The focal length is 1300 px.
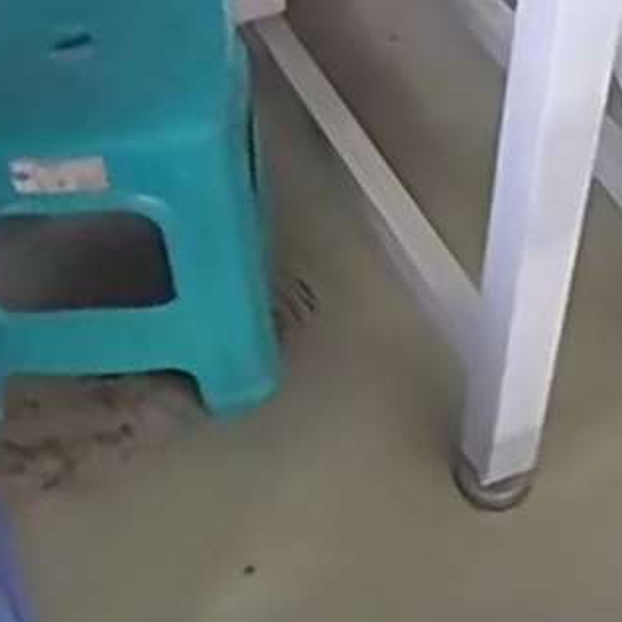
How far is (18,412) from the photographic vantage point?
1.056 meters

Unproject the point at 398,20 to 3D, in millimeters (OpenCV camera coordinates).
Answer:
(90, -298, 1318)

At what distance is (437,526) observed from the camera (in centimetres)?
98.4

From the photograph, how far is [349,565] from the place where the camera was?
3.179ft

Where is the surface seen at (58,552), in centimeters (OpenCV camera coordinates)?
(-19.6, 18.6, 101.2)

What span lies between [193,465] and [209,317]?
14.3 centimetres

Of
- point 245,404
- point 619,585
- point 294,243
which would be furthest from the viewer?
point 294,243

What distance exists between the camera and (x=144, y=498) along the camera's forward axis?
3.406 ft

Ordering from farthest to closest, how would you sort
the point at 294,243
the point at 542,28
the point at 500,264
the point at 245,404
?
the point at 294,243, the point at 245,404, the point at 500,264, the point at 542,28

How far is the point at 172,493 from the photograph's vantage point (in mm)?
1040

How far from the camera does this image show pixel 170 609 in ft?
3.150

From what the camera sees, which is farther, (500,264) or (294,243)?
(294,243)

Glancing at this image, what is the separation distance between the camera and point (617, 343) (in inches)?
42.86

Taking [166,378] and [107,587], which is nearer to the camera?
[107,587]

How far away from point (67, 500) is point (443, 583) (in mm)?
306

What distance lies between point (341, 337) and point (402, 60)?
0.397 m

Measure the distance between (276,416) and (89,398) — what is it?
0.507ft

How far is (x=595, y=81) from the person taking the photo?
0.709 metres

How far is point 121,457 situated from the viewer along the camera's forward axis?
3.488ft

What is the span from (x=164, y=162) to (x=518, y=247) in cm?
25.2

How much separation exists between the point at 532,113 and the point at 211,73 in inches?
10.58

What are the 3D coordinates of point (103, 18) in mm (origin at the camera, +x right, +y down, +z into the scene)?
(-153, -215, 936)

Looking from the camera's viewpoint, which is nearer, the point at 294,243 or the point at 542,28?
the point at 542,28
